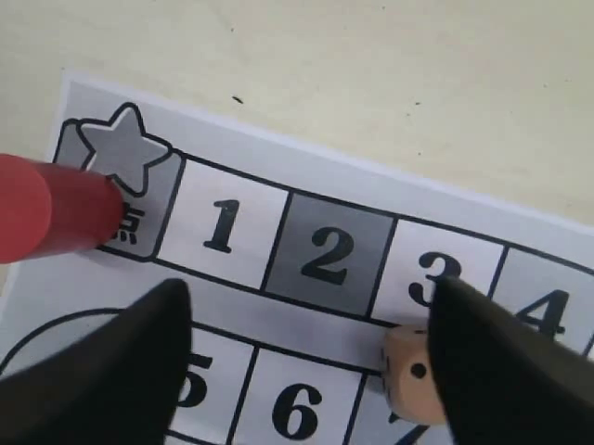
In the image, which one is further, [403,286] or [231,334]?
[403,286]

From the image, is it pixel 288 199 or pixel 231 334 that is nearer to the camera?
pixel 231 334

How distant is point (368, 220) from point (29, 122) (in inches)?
5.87

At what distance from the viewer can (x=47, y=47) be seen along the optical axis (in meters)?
0.196

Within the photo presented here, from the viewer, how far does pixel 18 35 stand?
196mm

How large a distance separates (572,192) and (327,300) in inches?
4.46

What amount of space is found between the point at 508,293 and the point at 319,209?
86 mm

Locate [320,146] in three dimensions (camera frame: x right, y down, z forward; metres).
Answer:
(0.011, -0.025, 0.195)

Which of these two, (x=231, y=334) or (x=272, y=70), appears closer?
(x=231, y=334)

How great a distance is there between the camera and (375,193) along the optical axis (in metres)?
0.195

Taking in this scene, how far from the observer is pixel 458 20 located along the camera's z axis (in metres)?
0.197

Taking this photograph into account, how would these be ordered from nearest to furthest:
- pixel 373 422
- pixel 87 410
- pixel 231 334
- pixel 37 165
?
pixel 87 410 → pixel 231 334 → pixel 37 165 → pixel 373 422

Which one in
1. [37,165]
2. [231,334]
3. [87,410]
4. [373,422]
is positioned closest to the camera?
[87,410]

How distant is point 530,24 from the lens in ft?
0.647

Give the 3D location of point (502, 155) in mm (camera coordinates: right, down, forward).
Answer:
(88, -21, 196)

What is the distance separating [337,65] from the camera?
19.6 centimetres

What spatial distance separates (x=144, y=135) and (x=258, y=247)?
0.222 feet

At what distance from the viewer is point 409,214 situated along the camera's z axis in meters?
0.194

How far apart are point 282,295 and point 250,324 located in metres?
0.019

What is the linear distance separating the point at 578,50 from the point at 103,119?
20.4 cm

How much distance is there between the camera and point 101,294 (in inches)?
7.64

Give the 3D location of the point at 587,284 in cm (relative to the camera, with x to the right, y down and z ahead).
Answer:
(12.2, 3.3, 19.3)

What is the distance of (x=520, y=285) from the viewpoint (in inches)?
7.61
